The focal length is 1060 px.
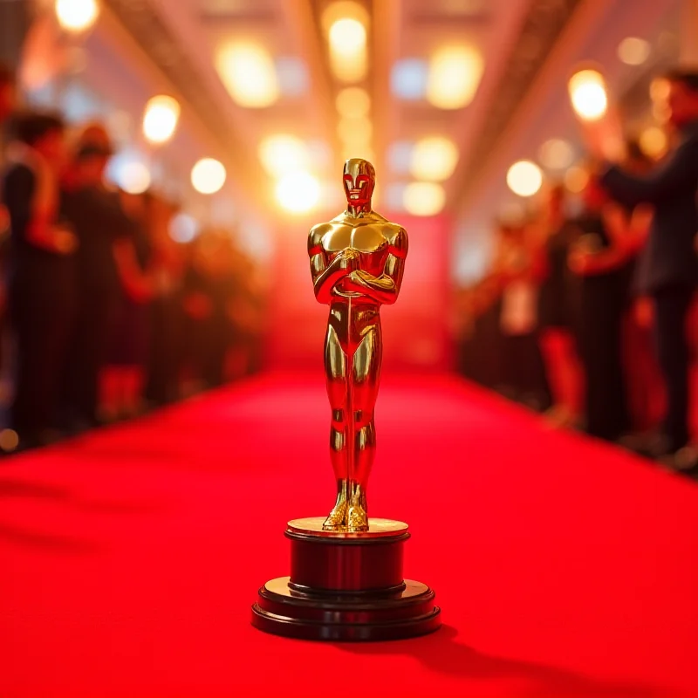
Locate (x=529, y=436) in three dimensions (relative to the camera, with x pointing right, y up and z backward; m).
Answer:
(1.01, -0.49, -5.95)

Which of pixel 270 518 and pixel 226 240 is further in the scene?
pixel 226 240

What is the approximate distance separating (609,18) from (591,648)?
12.0 m

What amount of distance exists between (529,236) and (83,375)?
3.71 meters

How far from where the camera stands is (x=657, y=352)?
489 cm

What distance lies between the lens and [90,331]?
21.3ft

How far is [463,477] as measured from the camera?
4016 mm

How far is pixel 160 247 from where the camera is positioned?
820 centimetres

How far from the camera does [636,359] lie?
6473 millimetres

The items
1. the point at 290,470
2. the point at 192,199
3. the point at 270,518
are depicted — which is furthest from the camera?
the point at 192,199

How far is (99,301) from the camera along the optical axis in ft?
20.9

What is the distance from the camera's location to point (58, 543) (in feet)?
8.35

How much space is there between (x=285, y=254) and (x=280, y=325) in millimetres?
848

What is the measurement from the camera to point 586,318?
6.23 meters

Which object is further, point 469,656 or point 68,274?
point 68,274

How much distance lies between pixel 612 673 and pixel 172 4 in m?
12.9

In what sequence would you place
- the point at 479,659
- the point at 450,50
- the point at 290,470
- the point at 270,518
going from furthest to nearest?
the point at 450,50 > the point at 290,470 > the point at 270,518 > the point at 479,659

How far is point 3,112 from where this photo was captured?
4988 mm

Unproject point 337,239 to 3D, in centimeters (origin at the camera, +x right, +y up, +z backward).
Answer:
(-2, 18, -174)

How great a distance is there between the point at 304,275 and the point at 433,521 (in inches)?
368

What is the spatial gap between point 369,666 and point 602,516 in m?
1.79

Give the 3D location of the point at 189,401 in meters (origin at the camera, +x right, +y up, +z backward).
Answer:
(-1.29, -0.43, -8.58)

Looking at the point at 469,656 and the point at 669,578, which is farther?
the point at 669,578
